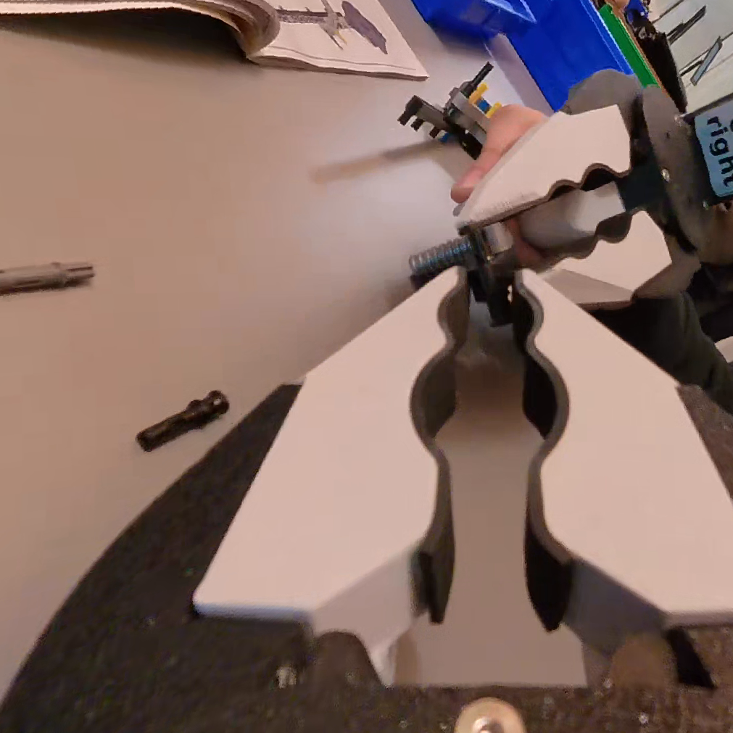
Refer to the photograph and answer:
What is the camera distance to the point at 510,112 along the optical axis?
23.1 centimetres

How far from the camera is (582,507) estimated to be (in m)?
0.072

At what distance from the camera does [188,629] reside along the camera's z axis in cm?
6.9

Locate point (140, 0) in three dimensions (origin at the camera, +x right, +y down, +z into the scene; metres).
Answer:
(-0.070, -0.122, 0.209)

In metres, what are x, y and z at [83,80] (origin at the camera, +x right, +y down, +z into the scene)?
(-0.085, -0.091, 0.205)

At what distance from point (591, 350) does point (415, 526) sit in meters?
0.047

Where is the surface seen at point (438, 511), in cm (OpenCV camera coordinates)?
(1.0, 1.9, 7.5)

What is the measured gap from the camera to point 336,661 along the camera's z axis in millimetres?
62

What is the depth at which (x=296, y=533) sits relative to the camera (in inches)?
3.01

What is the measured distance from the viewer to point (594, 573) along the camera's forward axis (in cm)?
6.5

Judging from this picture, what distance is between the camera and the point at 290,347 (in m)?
0.212

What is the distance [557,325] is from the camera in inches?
4.18

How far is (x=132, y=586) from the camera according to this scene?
0.075 meters
